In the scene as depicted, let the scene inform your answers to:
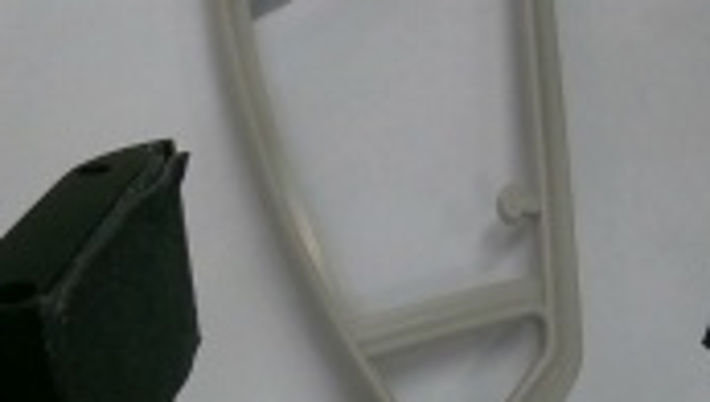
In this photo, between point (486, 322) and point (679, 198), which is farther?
point (679, 198)

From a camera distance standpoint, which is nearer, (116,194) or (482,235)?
(116,194)

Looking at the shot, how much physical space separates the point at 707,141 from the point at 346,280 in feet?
0.41

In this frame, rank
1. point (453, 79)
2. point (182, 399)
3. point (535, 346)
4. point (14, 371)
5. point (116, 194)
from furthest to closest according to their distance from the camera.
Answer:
point (453, 79) → point (535, 346) → point (182, 399) → point (116, 194) → point (14, 371)

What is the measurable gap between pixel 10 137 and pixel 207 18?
0.197ft

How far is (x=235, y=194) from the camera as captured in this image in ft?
0.72

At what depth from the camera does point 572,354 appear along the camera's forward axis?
207 mm

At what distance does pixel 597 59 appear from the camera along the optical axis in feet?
0.88

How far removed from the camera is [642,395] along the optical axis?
0.22m

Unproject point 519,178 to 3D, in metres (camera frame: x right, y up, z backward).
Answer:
(0.045, 0.006, -0.243)

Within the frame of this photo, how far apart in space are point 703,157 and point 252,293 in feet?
0.47

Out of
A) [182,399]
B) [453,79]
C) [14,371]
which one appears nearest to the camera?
[14,371]

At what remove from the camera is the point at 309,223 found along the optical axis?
8.38 inches

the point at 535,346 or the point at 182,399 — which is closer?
the point at 182,399

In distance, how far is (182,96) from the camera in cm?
23.0

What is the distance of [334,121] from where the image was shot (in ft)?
0.78

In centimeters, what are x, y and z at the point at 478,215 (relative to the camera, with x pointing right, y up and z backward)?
(3.3, -0.4, -23.4)

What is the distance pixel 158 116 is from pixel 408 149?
0.06 meters

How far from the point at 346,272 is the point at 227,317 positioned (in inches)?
1.23

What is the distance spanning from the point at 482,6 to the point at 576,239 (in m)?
0.08

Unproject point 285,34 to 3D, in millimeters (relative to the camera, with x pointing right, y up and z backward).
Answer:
(-18, 44, -246)

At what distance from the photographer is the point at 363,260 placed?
0.723 ft

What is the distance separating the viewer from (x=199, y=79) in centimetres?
23.3
